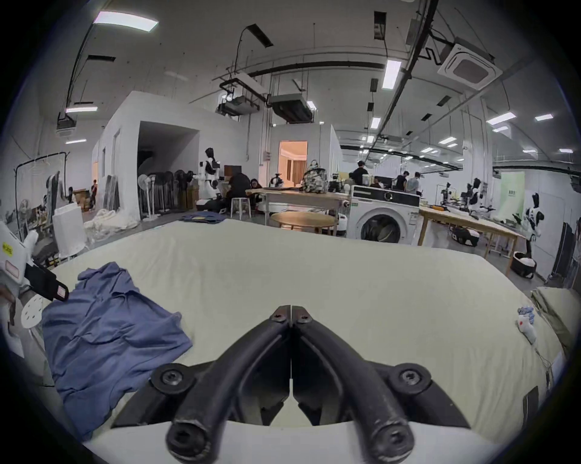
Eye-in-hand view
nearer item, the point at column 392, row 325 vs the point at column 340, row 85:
the point at column 392, row 325
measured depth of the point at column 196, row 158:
4270 mm
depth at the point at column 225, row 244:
705 mm
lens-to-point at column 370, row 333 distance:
301 mm
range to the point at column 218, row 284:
438 mm
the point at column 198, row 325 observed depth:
293 mm
